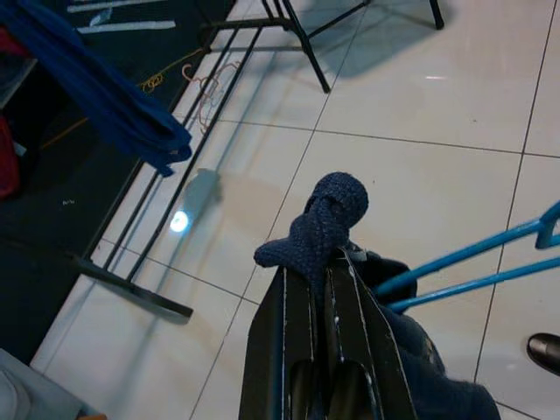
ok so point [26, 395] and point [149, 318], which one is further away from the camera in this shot point [149, 318]
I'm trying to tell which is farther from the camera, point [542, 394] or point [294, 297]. point [542, 394]
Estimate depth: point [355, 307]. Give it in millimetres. roughly 75 mm
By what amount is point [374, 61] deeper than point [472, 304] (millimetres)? roughly 395 mm
